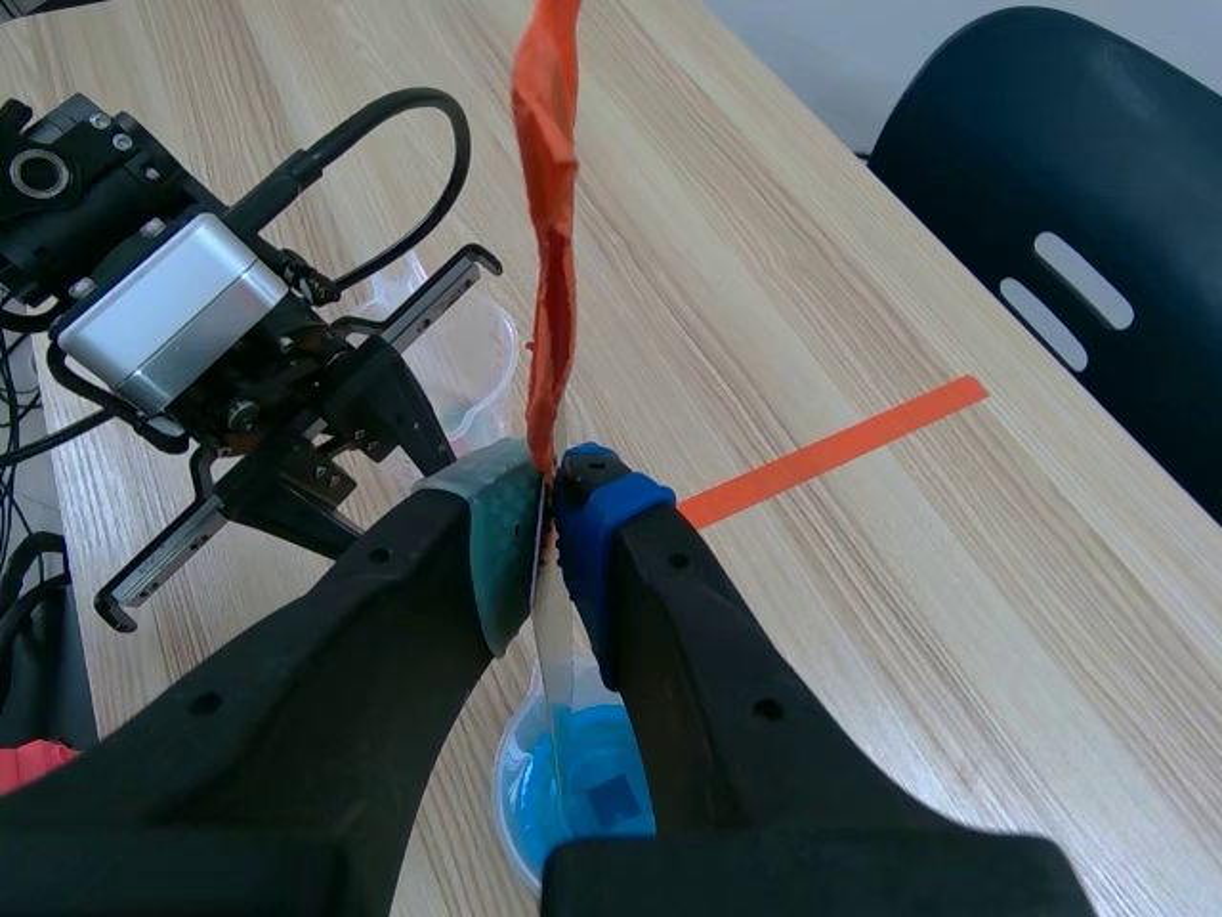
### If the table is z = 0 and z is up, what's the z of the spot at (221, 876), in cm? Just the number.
33.6

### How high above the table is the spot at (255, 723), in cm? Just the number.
32.3

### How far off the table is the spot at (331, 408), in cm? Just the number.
18.6

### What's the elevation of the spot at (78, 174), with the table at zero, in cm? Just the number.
23.0

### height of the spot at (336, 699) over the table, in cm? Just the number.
31.2

